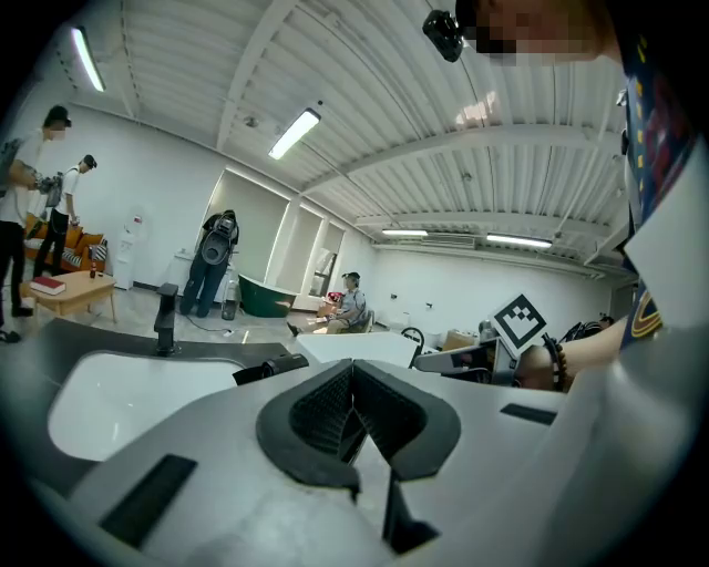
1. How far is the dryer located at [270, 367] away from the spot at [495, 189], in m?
3.201 m
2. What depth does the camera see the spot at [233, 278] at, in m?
3.055 m
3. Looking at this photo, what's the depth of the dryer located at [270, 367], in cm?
36.9 cm
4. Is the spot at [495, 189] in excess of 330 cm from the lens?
no
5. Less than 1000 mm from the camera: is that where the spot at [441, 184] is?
no
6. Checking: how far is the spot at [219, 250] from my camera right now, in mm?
1937 mm
